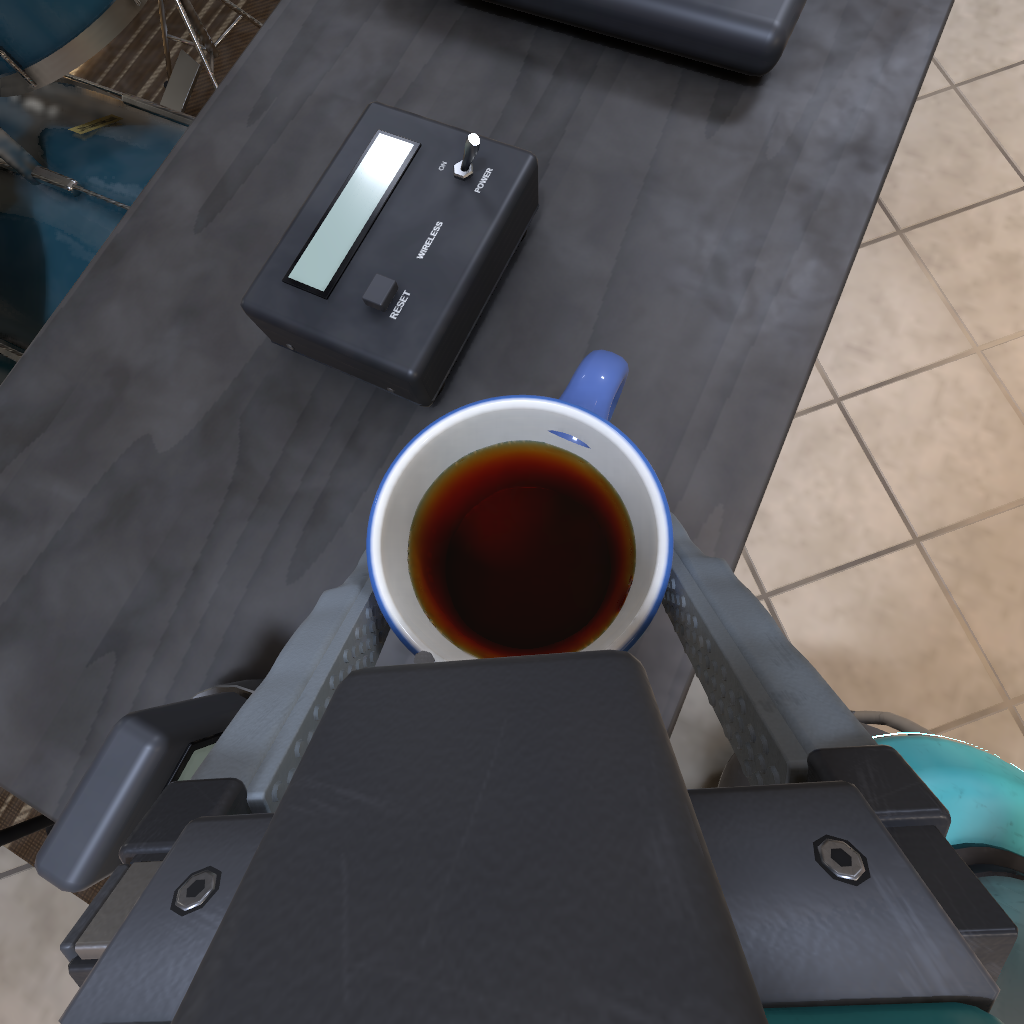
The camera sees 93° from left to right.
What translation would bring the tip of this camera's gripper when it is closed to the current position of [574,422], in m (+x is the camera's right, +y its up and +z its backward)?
(0.014, 0.035, 0.033)

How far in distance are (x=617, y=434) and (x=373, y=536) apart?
0.230 feet

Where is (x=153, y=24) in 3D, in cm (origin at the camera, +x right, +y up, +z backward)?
(-99.6, 135.4, -135.0)

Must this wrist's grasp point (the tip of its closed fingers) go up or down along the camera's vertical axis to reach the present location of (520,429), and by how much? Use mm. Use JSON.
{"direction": "up", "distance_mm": 36}

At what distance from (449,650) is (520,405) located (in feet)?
0.23

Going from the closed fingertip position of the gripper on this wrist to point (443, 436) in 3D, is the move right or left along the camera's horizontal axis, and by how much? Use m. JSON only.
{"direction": "left", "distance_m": 0.023}

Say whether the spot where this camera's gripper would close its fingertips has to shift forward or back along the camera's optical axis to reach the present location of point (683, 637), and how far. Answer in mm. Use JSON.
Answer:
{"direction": "back", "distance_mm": 48}

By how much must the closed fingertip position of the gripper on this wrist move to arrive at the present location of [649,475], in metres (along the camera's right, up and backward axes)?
(0.032, 0.020, 0.042)

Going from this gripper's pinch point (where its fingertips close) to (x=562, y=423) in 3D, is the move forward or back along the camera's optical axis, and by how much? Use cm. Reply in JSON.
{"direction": "back", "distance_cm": 2.9}

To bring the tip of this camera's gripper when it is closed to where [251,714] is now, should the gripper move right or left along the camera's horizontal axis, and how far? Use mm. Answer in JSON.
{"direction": "left", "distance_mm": 52}

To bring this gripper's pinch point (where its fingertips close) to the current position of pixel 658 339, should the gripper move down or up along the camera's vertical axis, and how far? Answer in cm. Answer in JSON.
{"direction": "up", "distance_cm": 11.1}

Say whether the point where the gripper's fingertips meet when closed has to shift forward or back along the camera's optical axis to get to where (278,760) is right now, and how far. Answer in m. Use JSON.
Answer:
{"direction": "back", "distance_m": 0.087}

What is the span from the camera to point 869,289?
1.04 metres

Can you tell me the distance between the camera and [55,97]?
62.0cm

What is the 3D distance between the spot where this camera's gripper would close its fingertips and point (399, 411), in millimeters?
151

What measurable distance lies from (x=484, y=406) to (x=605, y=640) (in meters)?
0.07

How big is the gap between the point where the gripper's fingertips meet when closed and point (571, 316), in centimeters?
17.9

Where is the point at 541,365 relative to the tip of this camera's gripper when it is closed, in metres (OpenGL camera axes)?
(0.014, 0.096, -0.117)

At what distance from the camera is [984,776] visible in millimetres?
496

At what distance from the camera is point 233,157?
33.4cm
